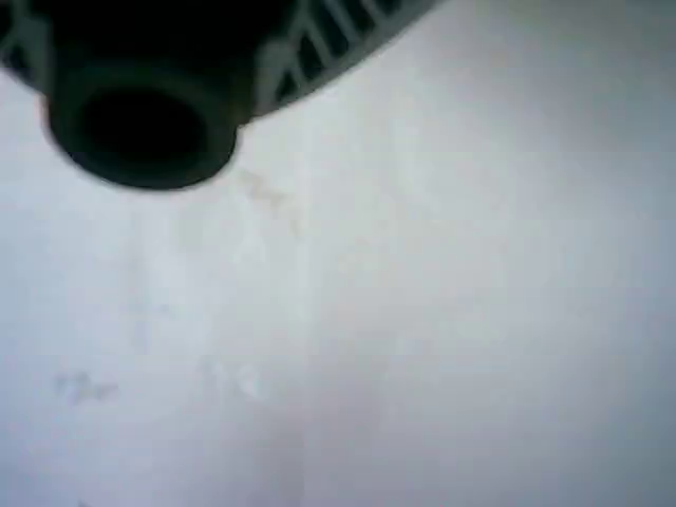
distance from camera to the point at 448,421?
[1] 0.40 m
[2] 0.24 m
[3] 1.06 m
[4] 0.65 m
2
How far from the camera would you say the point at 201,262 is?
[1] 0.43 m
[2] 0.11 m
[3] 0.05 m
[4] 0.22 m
4
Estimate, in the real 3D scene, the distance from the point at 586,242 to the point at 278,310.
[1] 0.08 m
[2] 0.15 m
2
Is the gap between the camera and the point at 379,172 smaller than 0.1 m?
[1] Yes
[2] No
2
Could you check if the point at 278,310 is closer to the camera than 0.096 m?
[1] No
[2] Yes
1
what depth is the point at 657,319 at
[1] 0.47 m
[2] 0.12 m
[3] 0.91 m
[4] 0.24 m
4
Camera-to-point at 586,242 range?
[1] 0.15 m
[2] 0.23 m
2
